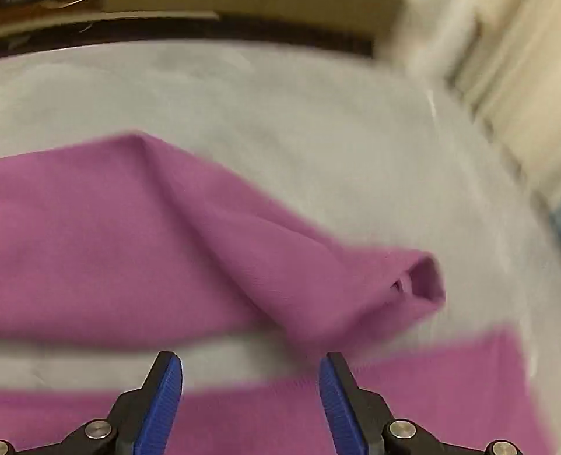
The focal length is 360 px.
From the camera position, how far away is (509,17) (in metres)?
0.911

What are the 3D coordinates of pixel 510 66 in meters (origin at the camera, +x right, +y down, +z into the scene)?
(0.881, -0.635, 1.063)

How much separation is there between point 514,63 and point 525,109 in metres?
0.180

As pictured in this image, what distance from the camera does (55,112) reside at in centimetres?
40.5

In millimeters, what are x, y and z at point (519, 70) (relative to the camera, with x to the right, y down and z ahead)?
(902, -614, 1032)

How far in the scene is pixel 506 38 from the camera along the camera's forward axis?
3.242 ft

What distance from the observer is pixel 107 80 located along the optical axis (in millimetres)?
460

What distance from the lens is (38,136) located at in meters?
0.374

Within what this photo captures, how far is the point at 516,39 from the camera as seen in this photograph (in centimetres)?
96.7

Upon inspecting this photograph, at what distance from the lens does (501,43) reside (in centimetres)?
98.9

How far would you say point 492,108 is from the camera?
1203mm

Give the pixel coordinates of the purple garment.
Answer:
[17, 252]

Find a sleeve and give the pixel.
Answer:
[367,293]
